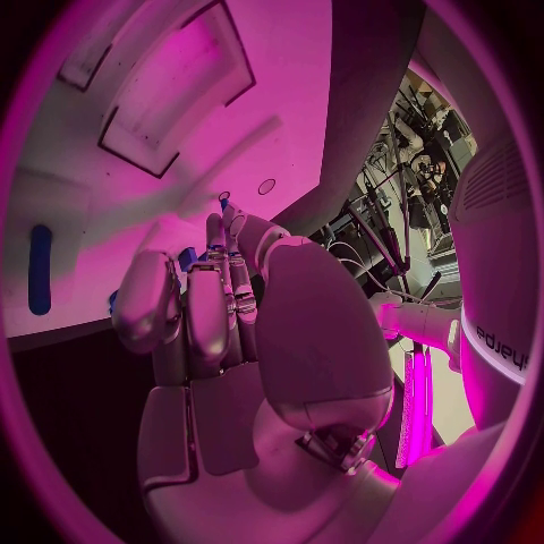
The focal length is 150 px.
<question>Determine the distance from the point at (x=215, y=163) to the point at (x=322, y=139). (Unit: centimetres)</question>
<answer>11.9 centimetres</answer>
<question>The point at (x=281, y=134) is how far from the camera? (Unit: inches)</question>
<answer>4.2 inches</answer>
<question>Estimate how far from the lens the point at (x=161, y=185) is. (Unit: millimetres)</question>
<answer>90 millimetres</answer>
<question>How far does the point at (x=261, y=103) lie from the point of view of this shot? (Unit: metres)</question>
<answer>0.079 metres</answer>
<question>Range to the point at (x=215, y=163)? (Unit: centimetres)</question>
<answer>10.6 centimetres</answer>
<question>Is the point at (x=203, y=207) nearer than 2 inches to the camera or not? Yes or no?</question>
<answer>no</answer>
